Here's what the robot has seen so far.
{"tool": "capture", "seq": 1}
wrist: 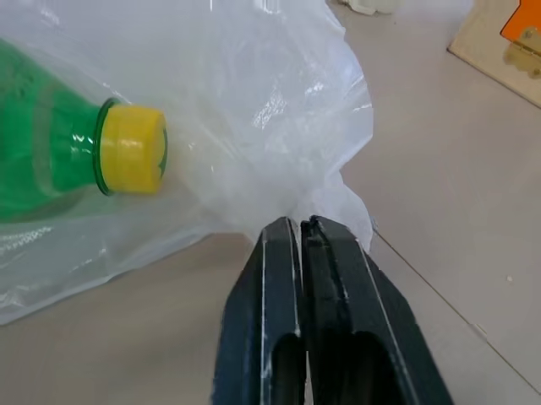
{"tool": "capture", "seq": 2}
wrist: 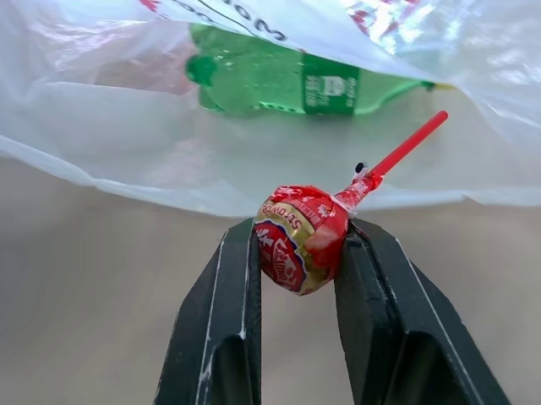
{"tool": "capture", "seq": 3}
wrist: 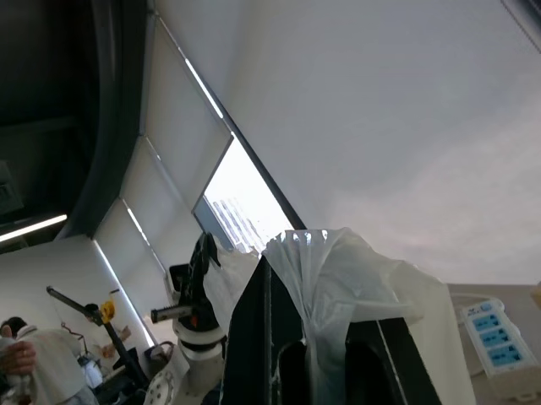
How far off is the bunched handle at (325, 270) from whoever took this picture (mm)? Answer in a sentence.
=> I'd estimate 78mm.
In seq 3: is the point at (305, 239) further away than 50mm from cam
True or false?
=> true
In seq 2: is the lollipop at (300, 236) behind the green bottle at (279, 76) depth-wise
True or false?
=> false
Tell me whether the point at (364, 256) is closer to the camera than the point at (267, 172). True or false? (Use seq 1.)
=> true
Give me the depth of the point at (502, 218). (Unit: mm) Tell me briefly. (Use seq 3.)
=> About 830mm from the camera.
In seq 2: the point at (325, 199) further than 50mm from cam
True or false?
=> true
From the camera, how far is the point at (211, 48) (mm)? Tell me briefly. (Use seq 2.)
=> Close to 180mm.
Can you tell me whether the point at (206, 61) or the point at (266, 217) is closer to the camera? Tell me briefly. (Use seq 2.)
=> Closer: the point at (266, 217)
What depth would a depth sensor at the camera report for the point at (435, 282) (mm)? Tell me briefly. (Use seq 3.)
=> Estimated at 105mm.
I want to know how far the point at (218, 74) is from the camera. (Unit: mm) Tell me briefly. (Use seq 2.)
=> Looks like 186mm.
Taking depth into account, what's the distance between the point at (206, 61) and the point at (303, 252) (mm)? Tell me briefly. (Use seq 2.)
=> Approximately 143mm.
